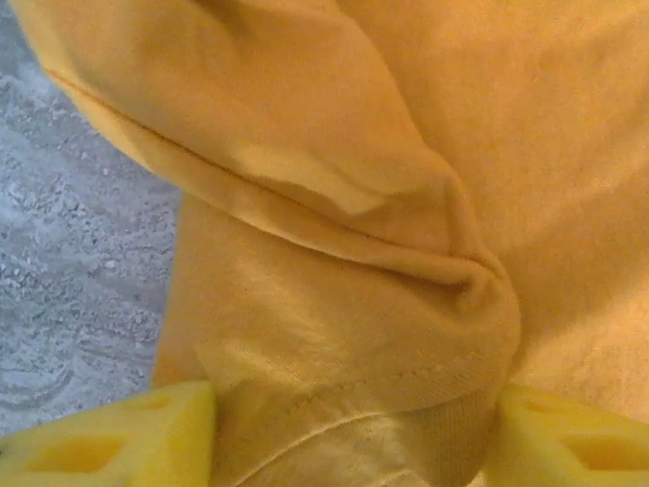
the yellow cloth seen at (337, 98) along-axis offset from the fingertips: 0.6 inches.
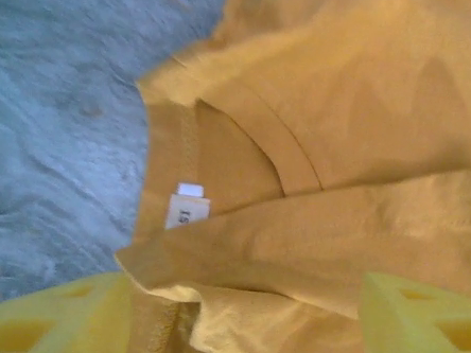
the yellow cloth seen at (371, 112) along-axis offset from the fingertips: 4.3 inches.
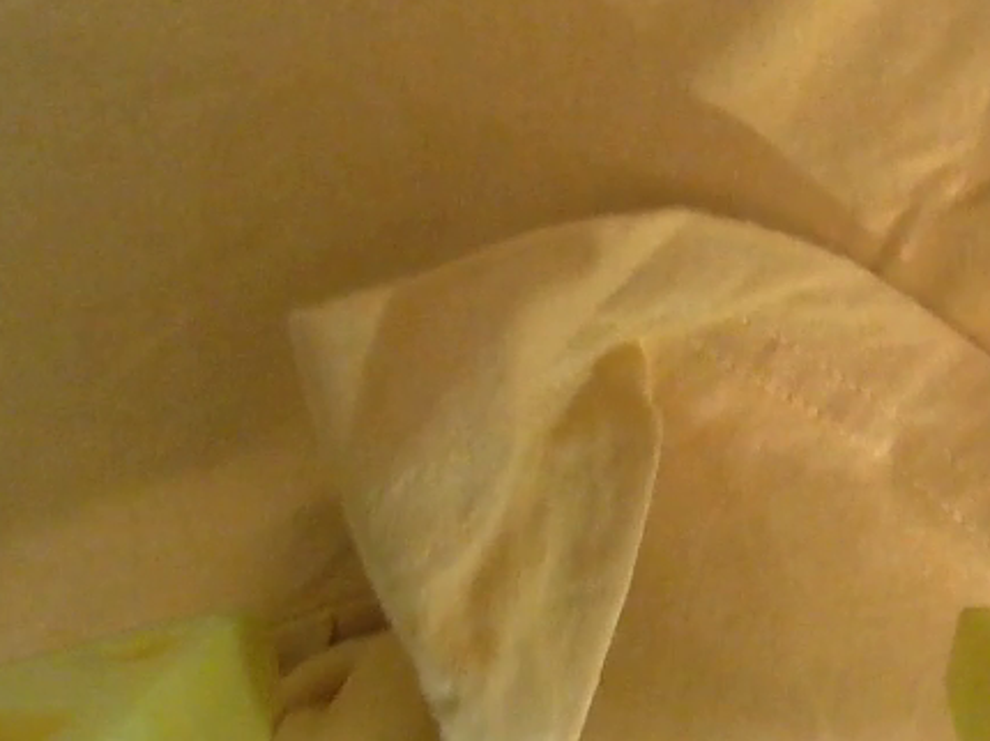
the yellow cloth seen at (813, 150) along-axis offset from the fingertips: 2.0 inches.
